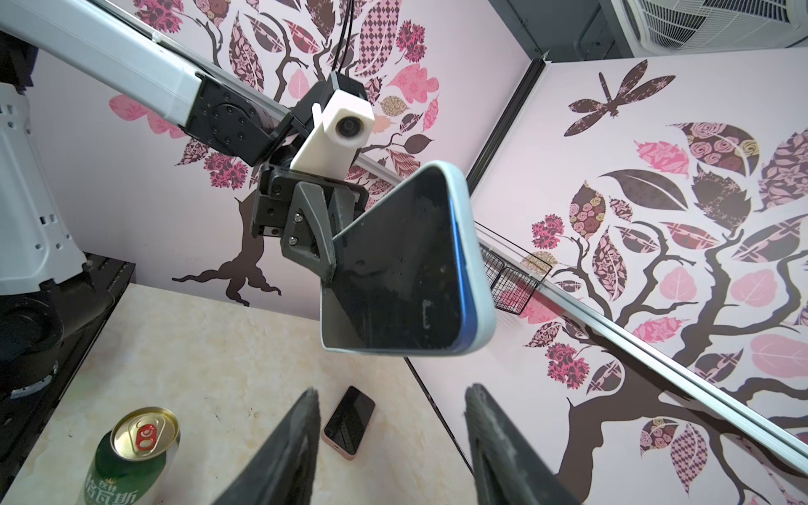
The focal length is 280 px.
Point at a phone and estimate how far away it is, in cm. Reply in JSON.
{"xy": [343, 432], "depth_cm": 53.4}
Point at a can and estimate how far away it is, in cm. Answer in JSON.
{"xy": [136, 451], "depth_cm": 26.5}
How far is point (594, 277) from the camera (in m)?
0.600
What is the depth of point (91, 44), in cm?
25.5
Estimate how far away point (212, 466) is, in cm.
38.8
